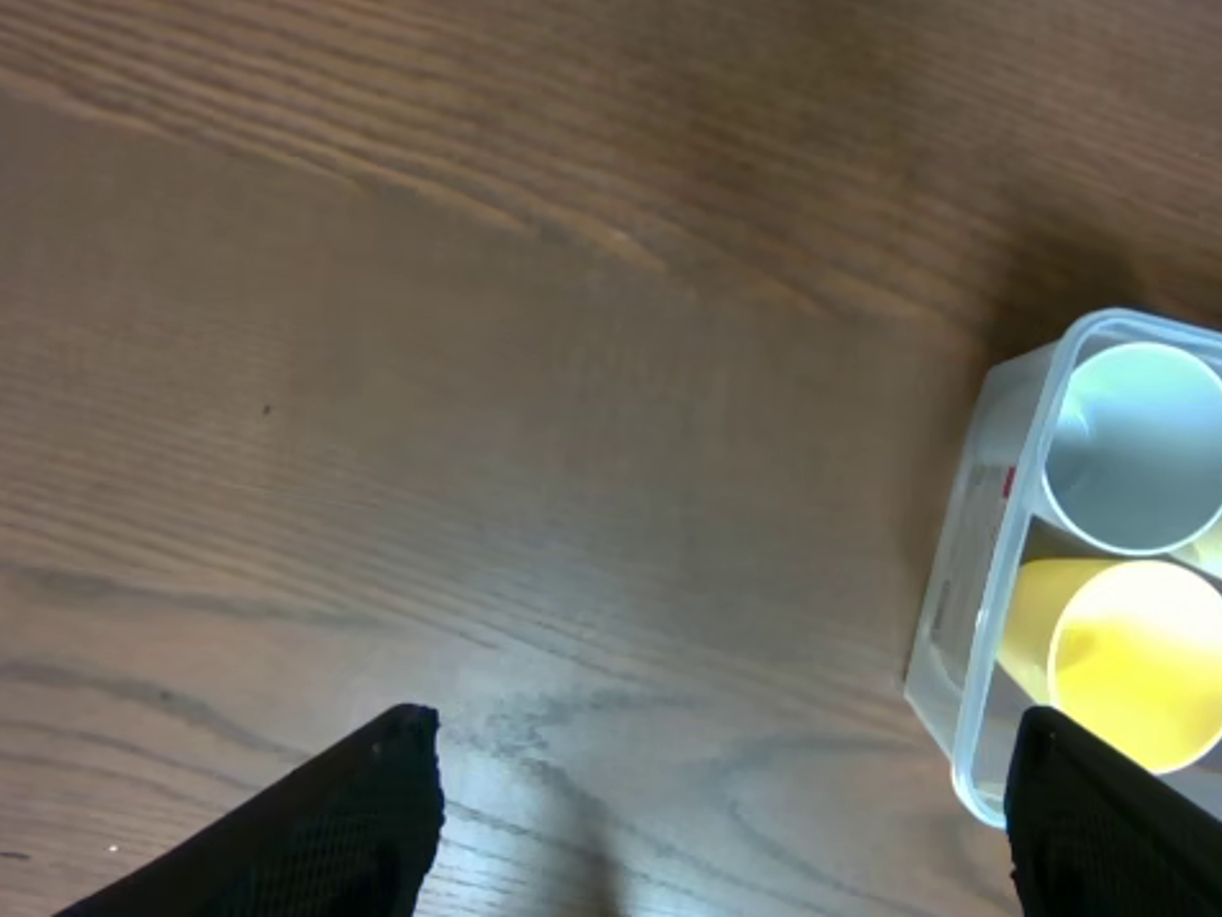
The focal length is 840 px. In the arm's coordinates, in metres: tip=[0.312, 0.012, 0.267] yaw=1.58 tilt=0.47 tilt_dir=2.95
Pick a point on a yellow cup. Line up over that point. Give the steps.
Yellow cup: pixel (1125, 651)
Where the gripper would land: (646, 532)
Gap right in the image ≈ 0.187 m
Gap up in the image ≈ -0.041 m
Image right, in the arm's axes = (cos(yaw), sin(yaw)) = (cos(1.58), sin(1.58)) = (-0.009, 1.000)
Image up, in the arm's axes = (-sin(yaw), cos(yaw)) = (-1.000, -0.009)
Move = gap right · image right + gap up · image up = 0.187 · (-0.009, 1.000) + (-0.041) · (-1.000, -0.009) = (0.039, 0.187) m
Target = tip + move = (0.312, 0.012) + (0.039, 0.187) = (0.351, 0.199) m
Length of the move = √(0.039² + 0.187²) = 0.191 m
Lined up before moving (within 0.02 m)? 0.191 ≥ 0.02, so no
